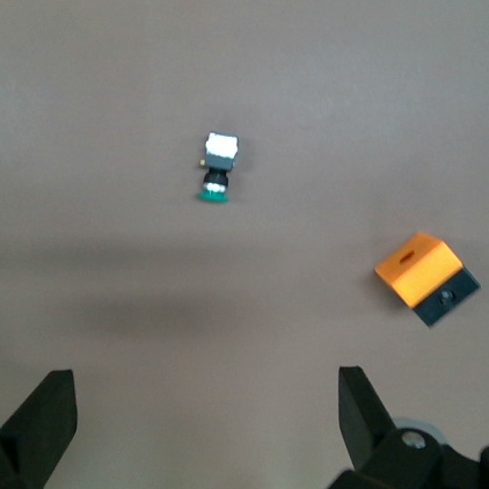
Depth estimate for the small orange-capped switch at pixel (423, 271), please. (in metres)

The small orange-capped switch at pixel (423, 271) lies at roughly 0.474 metres from the camera.

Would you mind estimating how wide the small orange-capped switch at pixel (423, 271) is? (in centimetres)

The estimated width of the small orange-capped switch at pixel (423, 271) is 7.3 centimetres.

